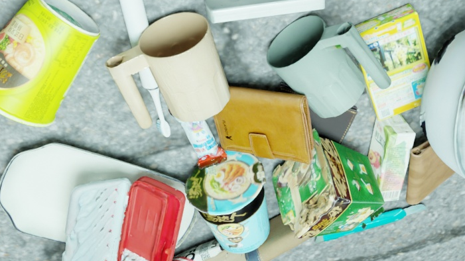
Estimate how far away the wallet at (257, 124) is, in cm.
78.4
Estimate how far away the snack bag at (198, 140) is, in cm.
80.6
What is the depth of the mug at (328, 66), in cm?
73.7
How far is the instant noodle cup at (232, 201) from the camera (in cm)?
84.6
